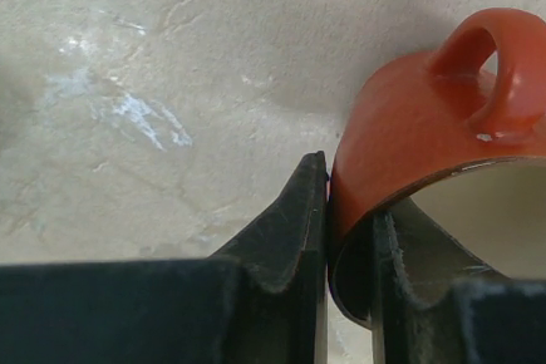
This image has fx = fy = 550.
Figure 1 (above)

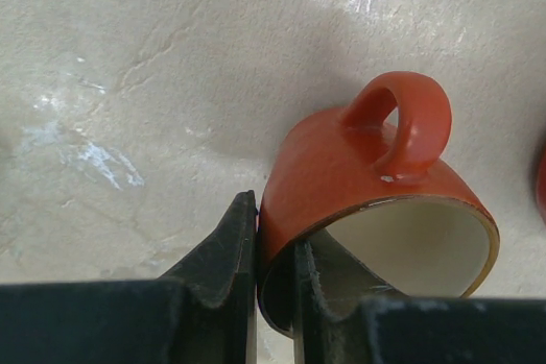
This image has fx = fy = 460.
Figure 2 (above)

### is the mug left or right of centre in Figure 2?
right

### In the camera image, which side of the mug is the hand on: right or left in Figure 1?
left

